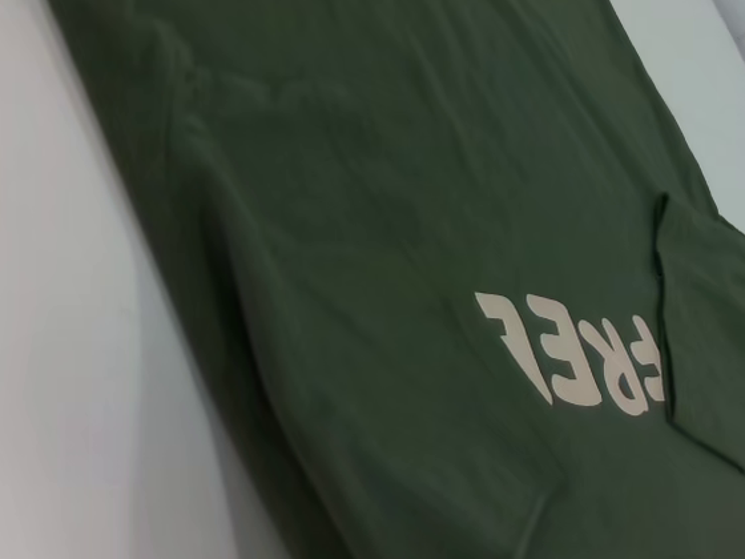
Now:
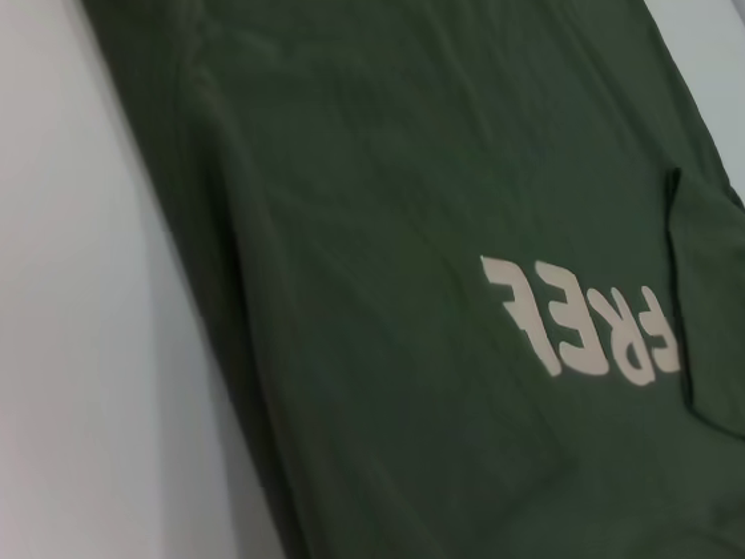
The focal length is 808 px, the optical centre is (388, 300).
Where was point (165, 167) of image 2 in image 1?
[211, 332]
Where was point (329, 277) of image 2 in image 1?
[371, 444]
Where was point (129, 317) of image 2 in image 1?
[164, 502]
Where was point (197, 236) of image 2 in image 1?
[239, 406]
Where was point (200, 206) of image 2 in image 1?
[243, 374]
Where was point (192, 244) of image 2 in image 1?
[233, 415]
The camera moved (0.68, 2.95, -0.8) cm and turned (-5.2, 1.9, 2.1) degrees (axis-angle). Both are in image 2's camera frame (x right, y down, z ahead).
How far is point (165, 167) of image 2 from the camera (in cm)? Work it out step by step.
In image 1: (211, 332)
Lens distortion: small
With the camera's turn undone = (211, 332) rotated by (5.2, -1.9, -2.1) degrees = (183, 266)
Parallax in y = 266 - 167 = 99 px
Pixels from centre = 266 - 300 = -34 px
Depth = (focal length * move down - pixels from centre * move ahead) / parallax = (808 * 2.95 - (-34) * (-0.8)) / 99 = (2383.6 - 27.2) / 99 = 2356.4 / 99 = 23.8 cm
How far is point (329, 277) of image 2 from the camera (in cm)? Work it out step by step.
In image 1: (371, 444)
Lens distortion: small
With the camera's turn undone = (371, 444) rotated by (5.2, -1.9, -2.1) degrees = (348, 370)
Parallax in y = 370 - 277 = 93 px
Pixels from centre = 370 - 300 = 70 px
Depth = (focal length * move down - pixels from centre * move ahead) / parallax = (808 * 2.95 - 70 * (-0.8)) / 93 = (2383.6 - (-56)) / 93 = 2439.6 / 93 = 26.2 cm
